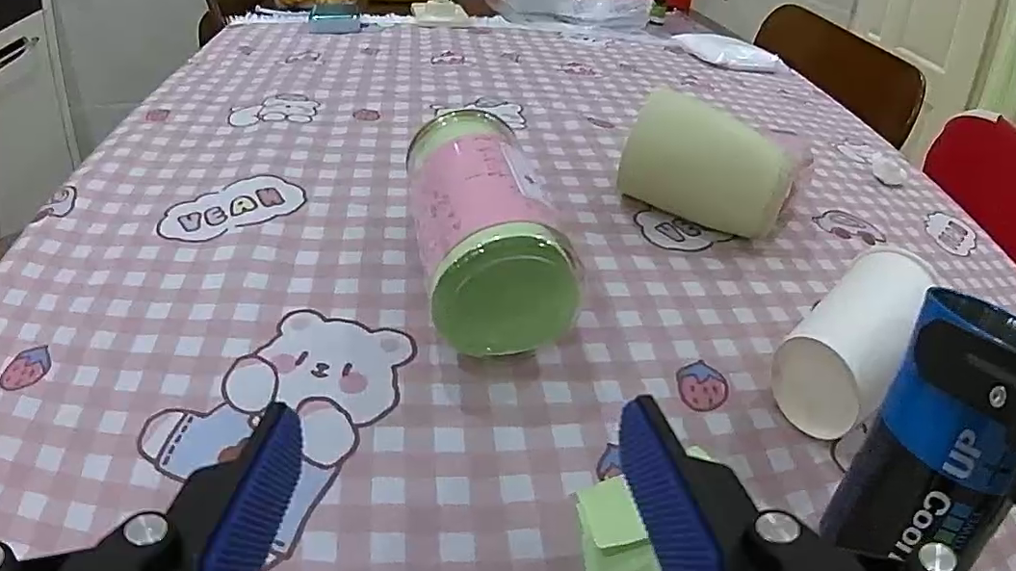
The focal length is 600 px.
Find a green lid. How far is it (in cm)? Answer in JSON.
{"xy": [508, 289], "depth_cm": 24.6}
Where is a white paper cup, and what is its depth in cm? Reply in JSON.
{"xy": [835, 368], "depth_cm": 21.3}
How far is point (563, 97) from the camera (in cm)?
55.8
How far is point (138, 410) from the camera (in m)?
0.226
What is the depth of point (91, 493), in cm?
18.8
